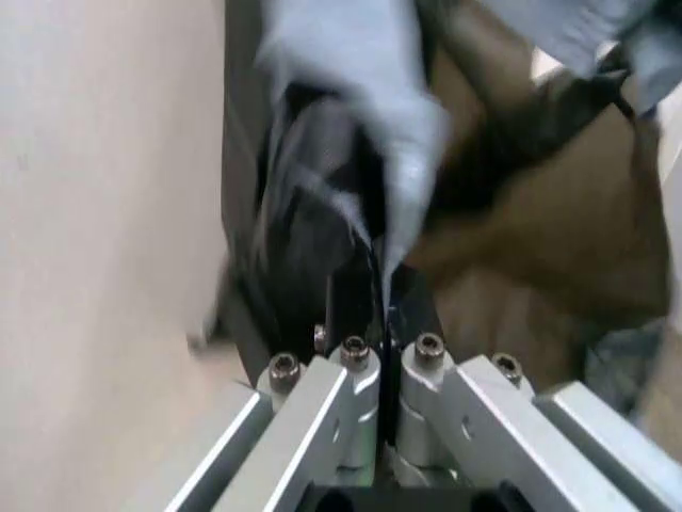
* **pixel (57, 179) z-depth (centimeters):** 30.9
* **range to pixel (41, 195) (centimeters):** 30.9
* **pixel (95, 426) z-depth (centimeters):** 44.2
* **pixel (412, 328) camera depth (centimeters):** 10.1
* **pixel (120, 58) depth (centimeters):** 29.2
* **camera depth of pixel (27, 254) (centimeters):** 32.5
